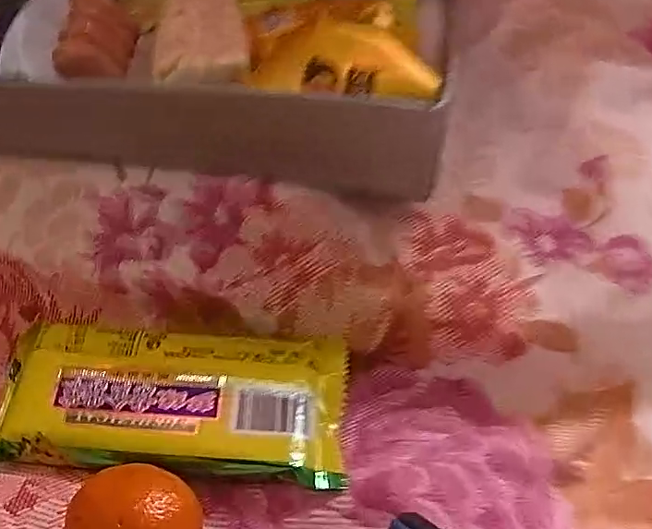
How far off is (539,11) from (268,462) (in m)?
0.273

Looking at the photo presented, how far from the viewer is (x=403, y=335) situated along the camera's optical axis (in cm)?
22.5

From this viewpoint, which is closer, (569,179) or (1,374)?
(1,374)

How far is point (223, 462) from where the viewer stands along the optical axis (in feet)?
0.615

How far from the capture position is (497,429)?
0.216 m

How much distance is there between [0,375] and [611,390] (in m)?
0.211

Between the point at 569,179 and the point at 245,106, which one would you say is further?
the point at 569,179

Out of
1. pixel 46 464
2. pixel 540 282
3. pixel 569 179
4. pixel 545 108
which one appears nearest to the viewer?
pixel 46 464

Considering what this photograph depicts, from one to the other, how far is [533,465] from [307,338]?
0.280 feet

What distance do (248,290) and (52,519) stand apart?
98 mm

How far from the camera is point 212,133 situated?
226 millimetres

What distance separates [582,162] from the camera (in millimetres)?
263

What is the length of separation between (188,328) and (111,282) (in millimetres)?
32

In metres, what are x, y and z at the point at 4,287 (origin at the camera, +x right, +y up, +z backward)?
(-0.117, -0.007, -0.233)

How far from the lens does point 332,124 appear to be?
21.7 centimetres

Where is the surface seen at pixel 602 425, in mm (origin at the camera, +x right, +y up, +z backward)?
(97, -51, -219)

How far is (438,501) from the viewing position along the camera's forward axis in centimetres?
18.9

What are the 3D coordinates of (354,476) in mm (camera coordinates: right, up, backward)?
(9, -61, -193)

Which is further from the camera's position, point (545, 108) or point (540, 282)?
point (545, 108)

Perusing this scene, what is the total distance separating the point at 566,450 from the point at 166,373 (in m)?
0.132

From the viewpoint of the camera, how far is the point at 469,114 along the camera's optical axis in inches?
11.44

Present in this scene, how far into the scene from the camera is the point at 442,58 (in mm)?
260

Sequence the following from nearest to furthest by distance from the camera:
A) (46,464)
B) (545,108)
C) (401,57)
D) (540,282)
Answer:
1. (46,464)
2. (401,57)
3. (540,282)
4. (545,108)
